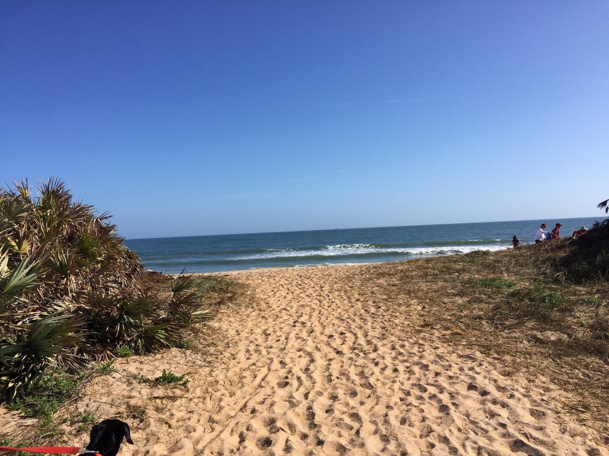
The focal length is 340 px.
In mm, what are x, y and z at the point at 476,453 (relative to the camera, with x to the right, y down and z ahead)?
(1555, 2033, 3102)

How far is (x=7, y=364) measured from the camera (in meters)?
3.39

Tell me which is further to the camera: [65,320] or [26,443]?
[65,320]

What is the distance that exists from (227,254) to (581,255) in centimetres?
3280

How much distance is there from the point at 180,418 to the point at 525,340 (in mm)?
5250

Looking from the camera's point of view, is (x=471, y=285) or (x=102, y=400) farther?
(x=471, y=285)

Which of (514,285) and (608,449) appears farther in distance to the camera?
(514,285)

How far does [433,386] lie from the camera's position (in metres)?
4.36

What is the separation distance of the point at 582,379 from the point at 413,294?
4.91 meters

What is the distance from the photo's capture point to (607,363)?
4.59m

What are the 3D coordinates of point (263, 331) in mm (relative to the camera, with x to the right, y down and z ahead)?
(-849, 2120, 7043)

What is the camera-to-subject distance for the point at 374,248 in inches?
1442

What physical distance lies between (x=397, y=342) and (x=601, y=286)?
4997 millimetres

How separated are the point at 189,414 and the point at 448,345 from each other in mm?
4109

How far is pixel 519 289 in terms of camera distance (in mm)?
7734

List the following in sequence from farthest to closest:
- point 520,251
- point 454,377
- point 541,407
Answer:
1. point 520,251
2. point 454,377
3. point 541,407

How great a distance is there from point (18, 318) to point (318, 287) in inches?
335

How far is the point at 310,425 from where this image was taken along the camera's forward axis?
3629 millimetres

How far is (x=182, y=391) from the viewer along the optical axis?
4.28 m

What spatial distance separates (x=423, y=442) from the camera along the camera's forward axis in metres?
3.27

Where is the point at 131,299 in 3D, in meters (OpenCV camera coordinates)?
(-2.65, 1.09, 5.27)

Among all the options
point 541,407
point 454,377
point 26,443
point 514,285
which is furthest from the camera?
point 514,285

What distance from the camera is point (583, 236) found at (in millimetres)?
10445
